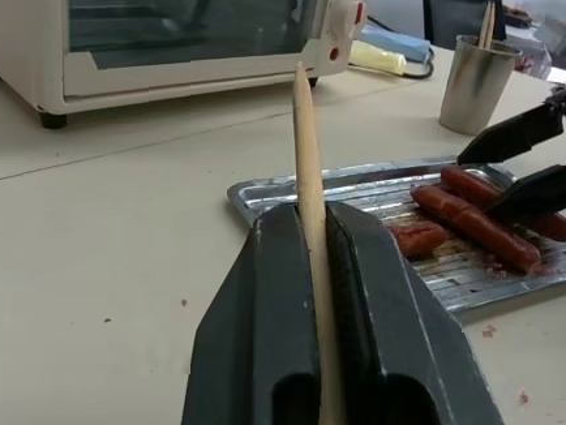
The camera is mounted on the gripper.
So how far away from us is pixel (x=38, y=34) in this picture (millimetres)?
Approximately 328 millimetres.
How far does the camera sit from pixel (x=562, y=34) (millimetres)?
Approximately 297 millimetres.
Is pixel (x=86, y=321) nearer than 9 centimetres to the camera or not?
Nope.
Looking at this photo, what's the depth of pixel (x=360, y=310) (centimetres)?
Approximately 6.7 centimetres.
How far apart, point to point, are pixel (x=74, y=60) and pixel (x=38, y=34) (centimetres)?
Approximately 2.8 centimetres.
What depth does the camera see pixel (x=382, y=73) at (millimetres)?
Approximately 690 millimetres.
